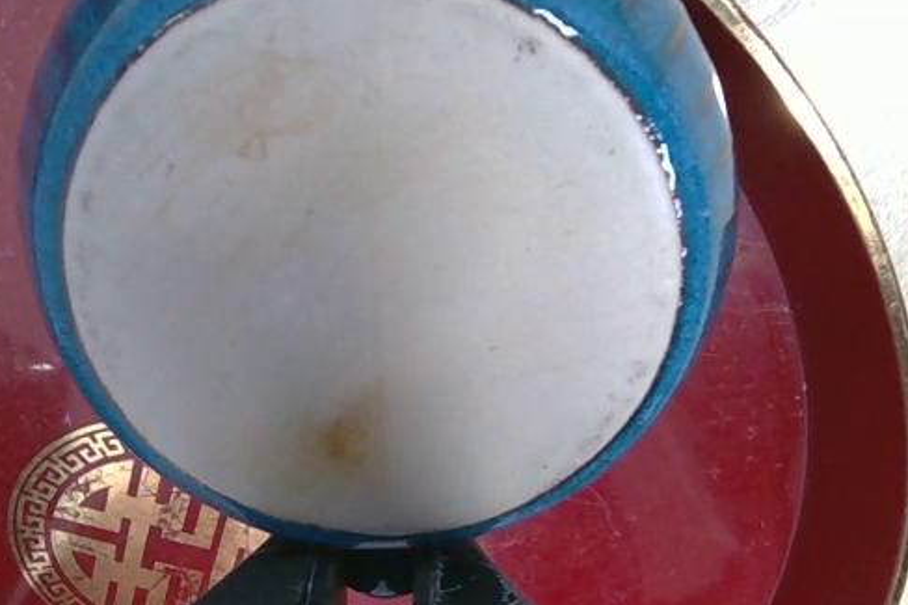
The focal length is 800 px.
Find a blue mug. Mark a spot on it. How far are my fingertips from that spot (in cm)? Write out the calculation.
Where the fingertips would meet: pixel (388, 490), depth ≈ 14.8 cm
Blue mug: pixel (376, 147), depth ≈ 7.5 cm
Forward = object depth − fingertip depth = 7.5 − 14.8 = -7.3 cm
Right of the fingertips ≈ 0.3 cm
Down from the fingertips ≈ -4.4 cm
Straight-line distance = √(forward² + right² + down²) = √((-7.3)² + 0.3² + (-4.4)²) = 8.5 cm
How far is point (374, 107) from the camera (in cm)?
7.3
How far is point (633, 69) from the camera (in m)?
0.073
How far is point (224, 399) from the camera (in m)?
0.088
